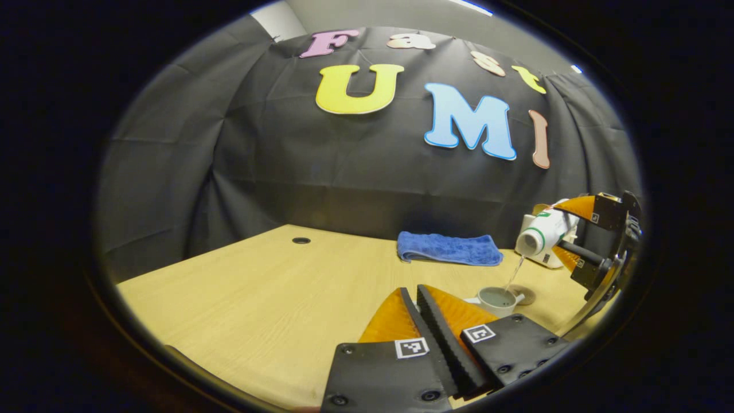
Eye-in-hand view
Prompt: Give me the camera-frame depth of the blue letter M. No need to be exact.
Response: Roughly 56 cm.

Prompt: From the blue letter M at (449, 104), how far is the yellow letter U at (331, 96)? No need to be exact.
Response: roughly 48 cm

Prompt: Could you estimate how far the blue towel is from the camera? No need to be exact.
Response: 48 cm, roughly.

